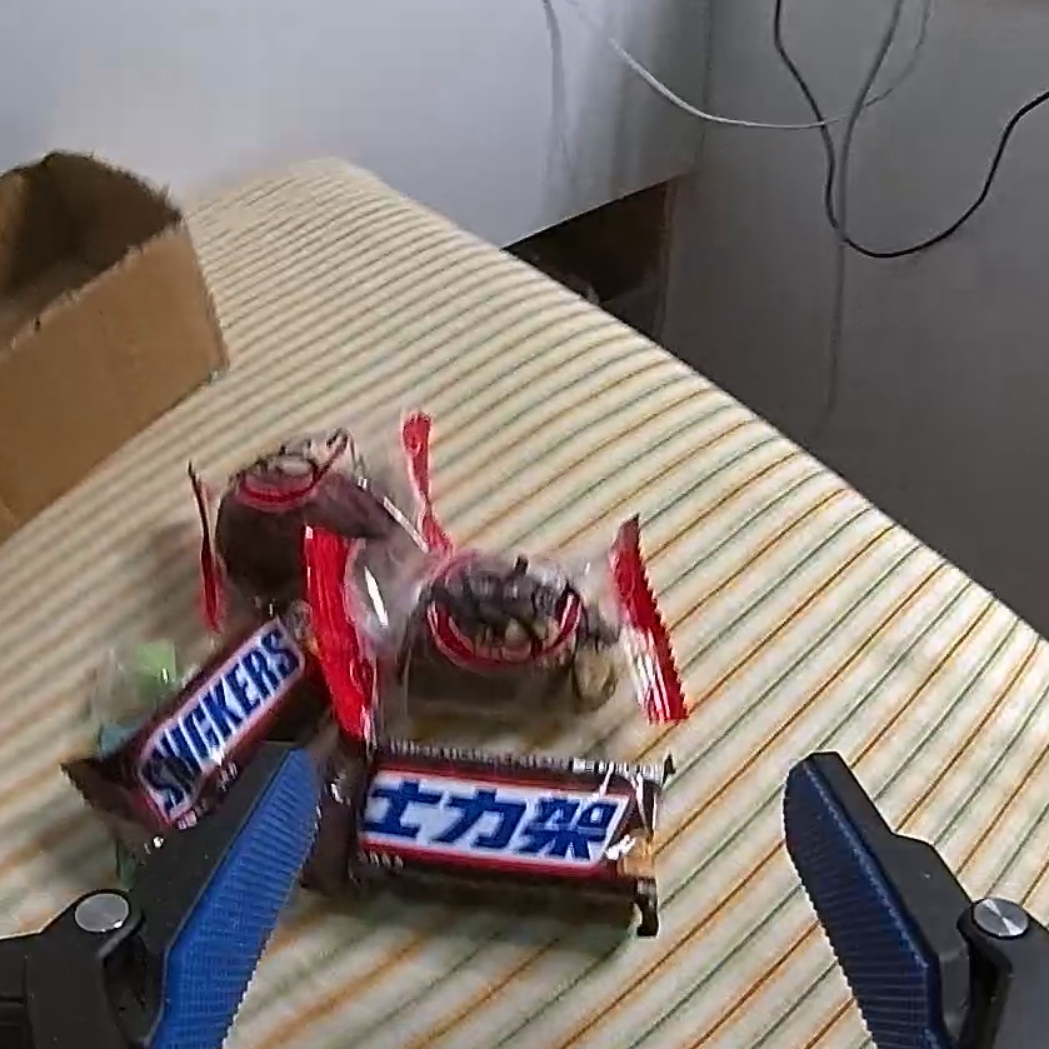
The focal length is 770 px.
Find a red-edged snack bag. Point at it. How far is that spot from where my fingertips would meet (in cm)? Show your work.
Where the fingertips would meet: at (549, 774), depth ≈ 12.9 cm
Red-edged snack bag: at (320, 483), depth ≈ 18.2 cm
Forward = object depth - fingertip depth = 18.2 - 12.9 = 5.3 cm
Right of the fingertips ≈ -5.5 cm
Down from the fingertips ≈ -5.6 cm
Distance = √(forward² + right² + down²) = √(5.3² + (-5.5)² + (-5.6)²) = 9.5 cm
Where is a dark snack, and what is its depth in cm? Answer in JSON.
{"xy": [438, 820], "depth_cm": 14.7}
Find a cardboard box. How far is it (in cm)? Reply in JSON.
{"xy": [41, 319], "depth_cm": 18.1}
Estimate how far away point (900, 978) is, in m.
0.067
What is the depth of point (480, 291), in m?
0.275
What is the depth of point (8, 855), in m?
0.154
